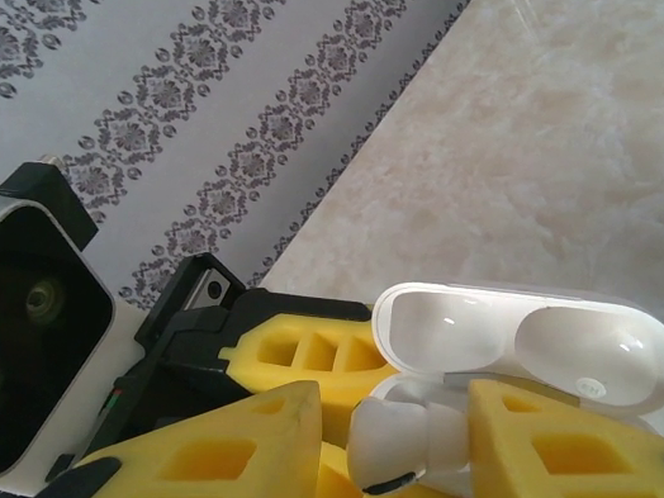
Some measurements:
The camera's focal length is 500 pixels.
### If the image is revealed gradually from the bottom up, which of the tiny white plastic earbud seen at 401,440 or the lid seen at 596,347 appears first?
The tiny white plastic earbud.

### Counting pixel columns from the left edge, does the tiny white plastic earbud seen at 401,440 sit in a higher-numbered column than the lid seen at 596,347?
No.

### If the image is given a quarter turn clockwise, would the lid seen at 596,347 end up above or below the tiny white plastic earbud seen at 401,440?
Below.

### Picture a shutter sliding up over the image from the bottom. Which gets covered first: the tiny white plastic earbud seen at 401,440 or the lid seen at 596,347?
The tiny white plastic earbud.

